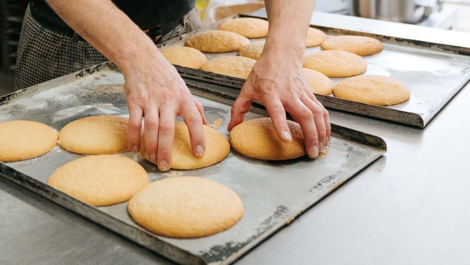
(1) How long is the flat round cookie at column 186, row 207, measured along its longest visible side, in inches?
Solution: Roughly 5.3 in
